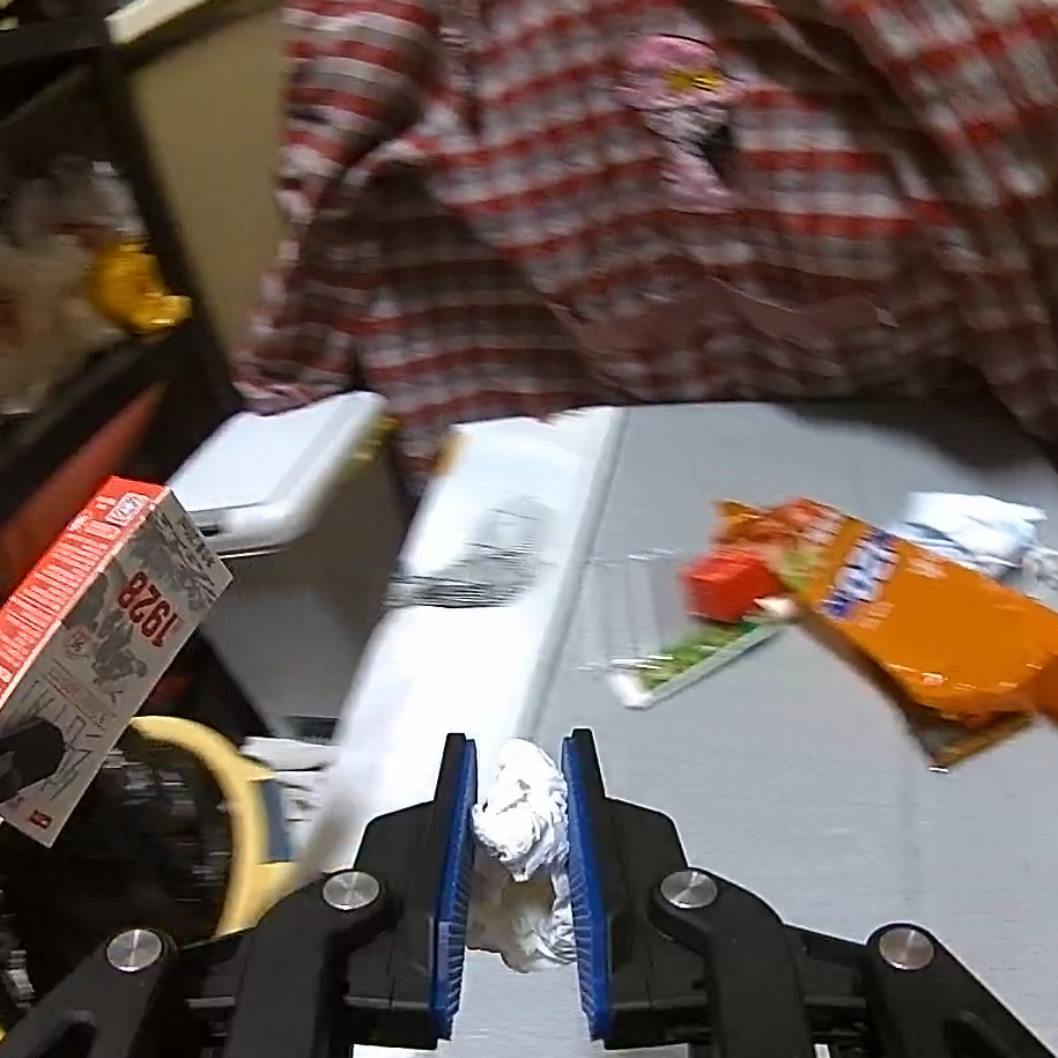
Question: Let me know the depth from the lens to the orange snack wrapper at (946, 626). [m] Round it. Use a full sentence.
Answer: Relative to the camera, the orange snack wrapper at (946, 626) sits at a depth of 0.32 m.

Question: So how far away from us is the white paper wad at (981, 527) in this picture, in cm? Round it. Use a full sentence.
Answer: The range from the camera to the white paper wad at (981, 527) is 37 cm.

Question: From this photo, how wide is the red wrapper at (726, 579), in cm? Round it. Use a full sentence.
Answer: A grasp on the red wrapper at (726, 579) requires a jaw opening of about 5 cm.

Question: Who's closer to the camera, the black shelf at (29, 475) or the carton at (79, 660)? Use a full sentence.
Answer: From the camera's viewpoint, the closer of the black shelf at (29, 475) and the carton at (79, 660) is the carton.

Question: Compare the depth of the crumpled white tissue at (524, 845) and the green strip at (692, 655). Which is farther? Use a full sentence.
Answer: Of the crumpled white tissue at (524, 845) and the green strip at (692, 655), the camera is farther from the green strip.

